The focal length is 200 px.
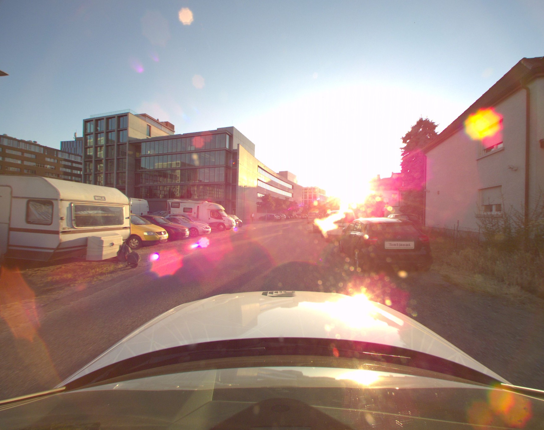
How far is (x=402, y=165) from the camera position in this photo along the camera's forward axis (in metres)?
19.2

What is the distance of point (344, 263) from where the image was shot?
6.53 m

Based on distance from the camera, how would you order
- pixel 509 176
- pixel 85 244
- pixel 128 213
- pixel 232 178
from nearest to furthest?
pixel 85 244 → pixel 128 213 → pixel 509 176 → pixel 232 178

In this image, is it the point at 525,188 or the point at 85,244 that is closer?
the point at 85,244

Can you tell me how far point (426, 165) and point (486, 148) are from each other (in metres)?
5.63

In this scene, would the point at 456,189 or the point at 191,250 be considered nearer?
the point at 191,250

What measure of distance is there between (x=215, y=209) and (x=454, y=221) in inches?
676

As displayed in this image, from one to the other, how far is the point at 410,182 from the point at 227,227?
17024mm

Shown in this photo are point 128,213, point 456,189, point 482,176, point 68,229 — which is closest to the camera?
point 68,229

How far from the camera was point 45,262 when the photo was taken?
17.9ft

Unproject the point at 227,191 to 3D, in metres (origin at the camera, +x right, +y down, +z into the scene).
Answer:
(-10.41, -4.72, 43.70)

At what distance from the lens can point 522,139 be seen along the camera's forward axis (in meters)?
7.27

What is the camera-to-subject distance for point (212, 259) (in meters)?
7.22

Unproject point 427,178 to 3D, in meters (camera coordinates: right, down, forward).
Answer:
(10.94, -2.55, 14.71)

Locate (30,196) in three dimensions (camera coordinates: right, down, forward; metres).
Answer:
(-5.94, -0.41, 4.93)

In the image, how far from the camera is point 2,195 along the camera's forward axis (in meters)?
5.06

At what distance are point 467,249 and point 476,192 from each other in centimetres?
515

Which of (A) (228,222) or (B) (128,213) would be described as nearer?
(B) (128,213)

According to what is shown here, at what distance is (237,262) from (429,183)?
14729mm

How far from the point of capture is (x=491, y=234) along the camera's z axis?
6.32m

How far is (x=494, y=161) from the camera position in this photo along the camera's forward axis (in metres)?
8.53

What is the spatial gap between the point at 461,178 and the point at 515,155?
11.2 ft

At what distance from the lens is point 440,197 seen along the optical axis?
1284 centimetres
